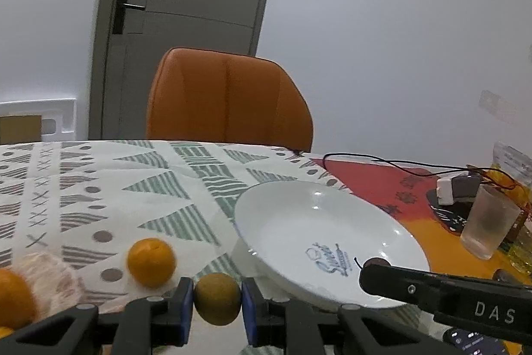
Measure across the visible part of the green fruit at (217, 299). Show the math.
Actual size ~ 2.4 cm
Edges: (217, 272), (217, 326)
Size in pixels = 326 - 272 = 54 px
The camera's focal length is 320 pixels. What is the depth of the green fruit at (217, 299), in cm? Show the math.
Distance = focal length * actual size / size in pixels = 320 * 2.4 / 54 = 14.2 cm
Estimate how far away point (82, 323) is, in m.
0.081
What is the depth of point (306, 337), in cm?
7.8
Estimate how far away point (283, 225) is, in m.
0.343
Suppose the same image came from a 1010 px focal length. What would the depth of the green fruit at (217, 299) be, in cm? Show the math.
Distance = focal length * actual size / size in pixels = 1010 * 2.4 / 54 = 44.9 cm
